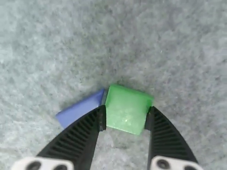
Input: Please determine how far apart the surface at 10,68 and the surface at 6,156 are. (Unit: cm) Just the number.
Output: 10.2
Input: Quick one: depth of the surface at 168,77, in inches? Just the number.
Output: 5.0
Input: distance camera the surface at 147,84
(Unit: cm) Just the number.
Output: 13.0
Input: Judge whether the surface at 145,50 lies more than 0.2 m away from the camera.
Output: No
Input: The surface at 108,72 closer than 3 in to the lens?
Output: No
